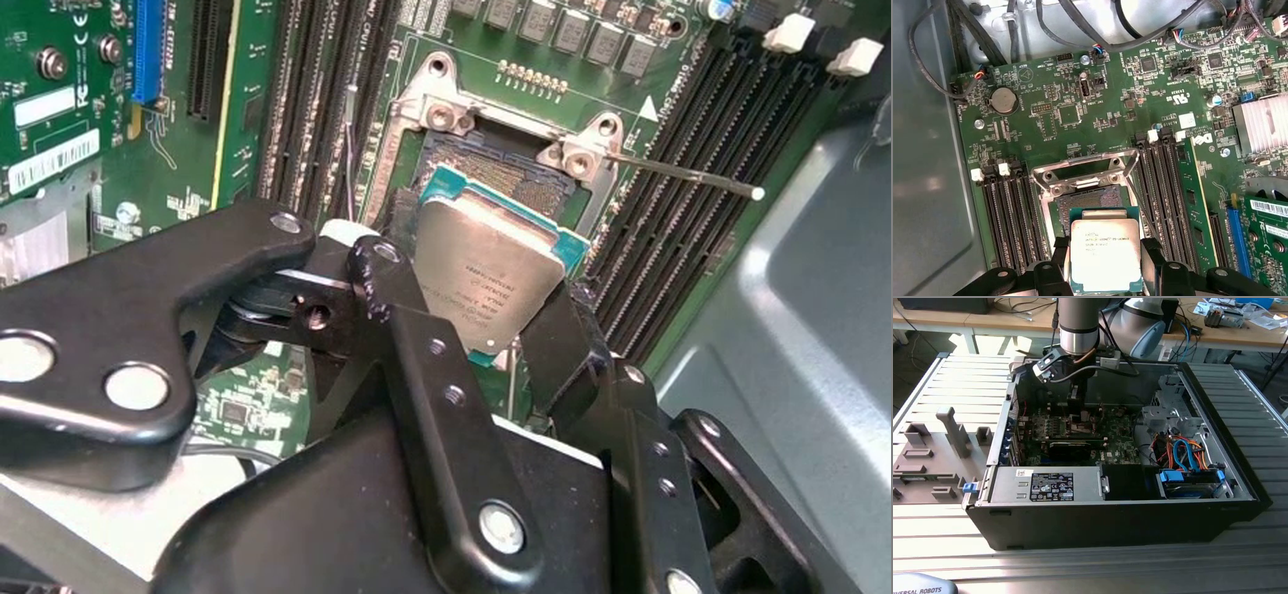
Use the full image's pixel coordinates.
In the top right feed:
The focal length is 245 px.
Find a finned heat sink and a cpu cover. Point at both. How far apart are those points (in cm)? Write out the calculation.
Finned heat sink: at (1263, 127), depth: about 19.6 cm
Cpu cover: at (1081, 166), depth: about 19.9 cm
Gap across the image: about 15.1 cm
Depth gap = 19.9 - 19.6 = 0.3 cm
Total distance = sqrt(gap across the image^2 + depth gap^2) = sqrt(15.1^2 + 0.3^2) = 15.1 cm
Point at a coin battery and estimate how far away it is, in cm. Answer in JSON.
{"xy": [1005, 100], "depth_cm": 19.3}
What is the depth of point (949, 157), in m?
0.177
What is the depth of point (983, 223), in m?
0.192
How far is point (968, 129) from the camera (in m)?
0.196
